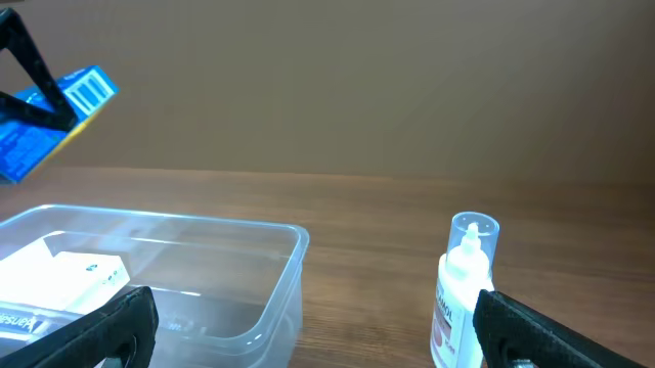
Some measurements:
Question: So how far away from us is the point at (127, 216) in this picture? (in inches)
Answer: 13

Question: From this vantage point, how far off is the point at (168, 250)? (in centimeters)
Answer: 34

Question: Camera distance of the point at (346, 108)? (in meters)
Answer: 0.58

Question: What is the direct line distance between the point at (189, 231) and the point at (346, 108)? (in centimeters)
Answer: 36

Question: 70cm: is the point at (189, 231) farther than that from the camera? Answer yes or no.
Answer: No.

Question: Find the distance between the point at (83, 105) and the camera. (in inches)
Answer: 10

